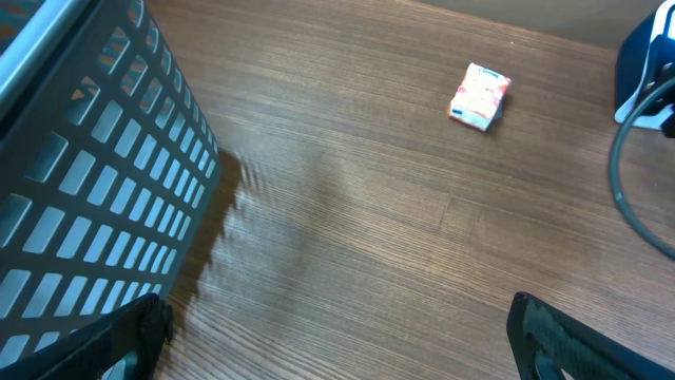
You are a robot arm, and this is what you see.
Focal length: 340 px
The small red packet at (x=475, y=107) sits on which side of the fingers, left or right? right
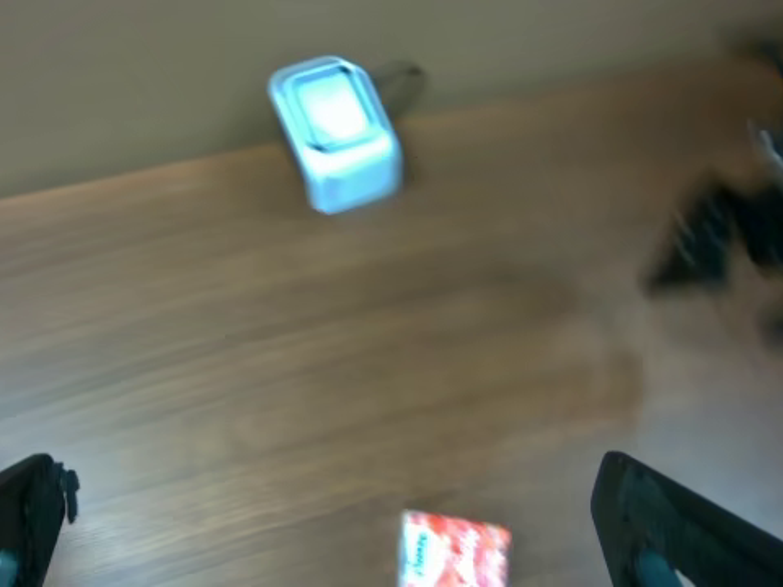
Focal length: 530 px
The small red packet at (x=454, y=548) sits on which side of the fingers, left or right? right
